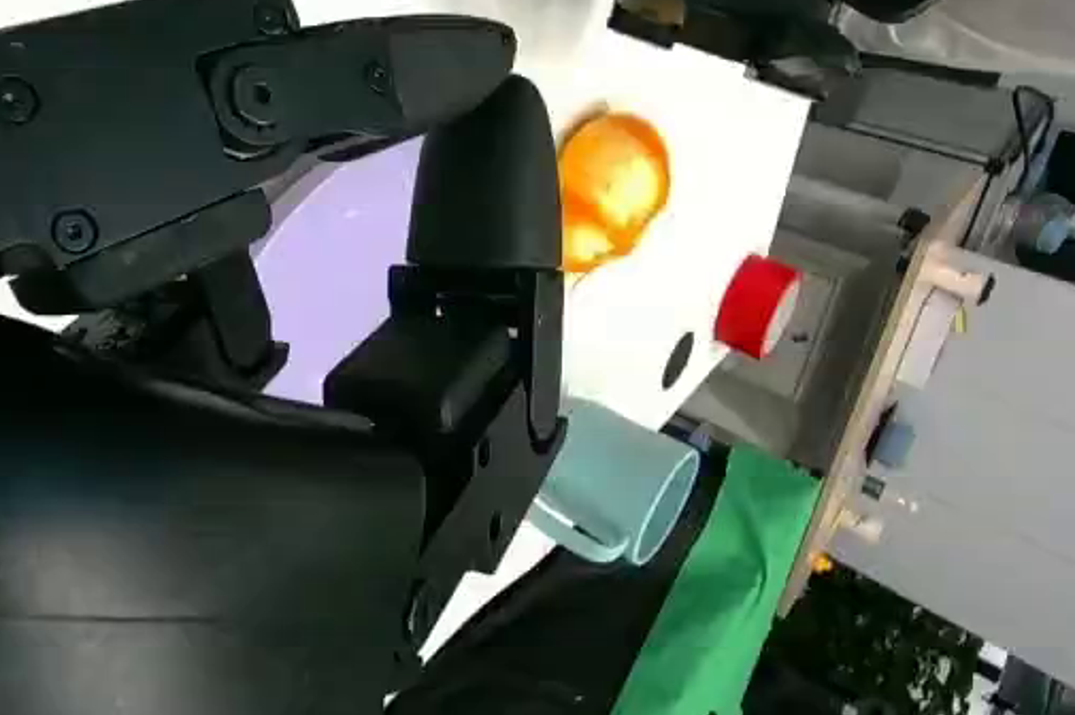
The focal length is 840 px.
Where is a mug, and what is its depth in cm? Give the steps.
Location: (618, 484)
Edge pixels: (579, 556), (638, 426)
Apparent span = √((638 - 579)² + (556 - 426)²) = 143 px
Physical span ≈ 8.7 cm
Depth = focal length × physical span / apparent span = 840 × 8.7 / 143 = 51.1 cm
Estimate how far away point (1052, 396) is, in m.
2.07
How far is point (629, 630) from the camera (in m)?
0.97
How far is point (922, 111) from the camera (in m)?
2.04
